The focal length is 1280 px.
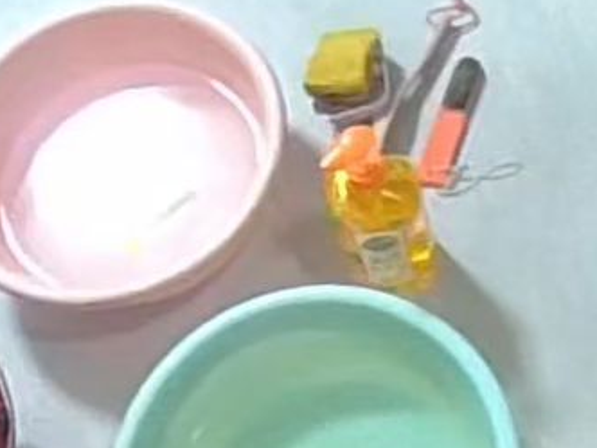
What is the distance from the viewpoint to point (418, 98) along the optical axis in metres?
1.538

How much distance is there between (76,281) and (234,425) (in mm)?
251

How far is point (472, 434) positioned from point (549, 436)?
0.102 metres

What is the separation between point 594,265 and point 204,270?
1.445ft

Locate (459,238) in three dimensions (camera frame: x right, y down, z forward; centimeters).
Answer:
(18.5, 1.6, 146.3)

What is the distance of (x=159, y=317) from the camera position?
147.4 cm

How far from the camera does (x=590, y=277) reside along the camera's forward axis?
4.686ft

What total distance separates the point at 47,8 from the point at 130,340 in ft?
1.624

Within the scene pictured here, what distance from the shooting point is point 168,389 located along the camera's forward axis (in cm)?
130.2

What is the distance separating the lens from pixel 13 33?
67.84 inches

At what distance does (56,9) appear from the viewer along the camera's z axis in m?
1.734

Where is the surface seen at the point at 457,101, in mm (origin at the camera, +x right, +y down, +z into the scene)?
(191, -147, 1532)

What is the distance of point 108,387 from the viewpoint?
4.881 ft

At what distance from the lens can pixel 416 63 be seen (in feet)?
5.104

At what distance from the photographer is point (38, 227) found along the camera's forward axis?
1503 mm

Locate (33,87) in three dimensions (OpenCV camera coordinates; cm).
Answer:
(-32.8, -17.2, 169.1)
